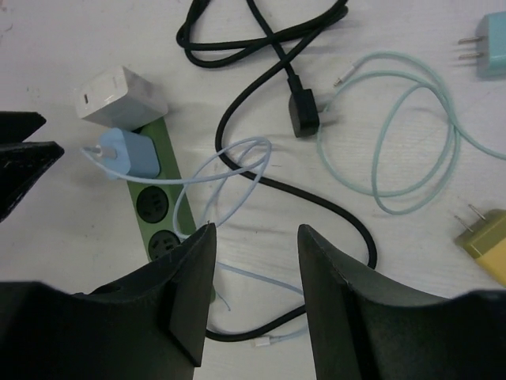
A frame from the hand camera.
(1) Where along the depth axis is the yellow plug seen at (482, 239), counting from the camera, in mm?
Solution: 222 mm
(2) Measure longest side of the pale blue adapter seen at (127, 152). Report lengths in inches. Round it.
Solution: 2 in
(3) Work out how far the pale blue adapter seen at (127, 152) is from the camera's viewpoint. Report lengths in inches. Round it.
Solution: 10 in
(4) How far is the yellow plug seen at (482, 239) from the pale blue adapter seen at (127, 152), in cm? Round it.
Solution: 28 cm
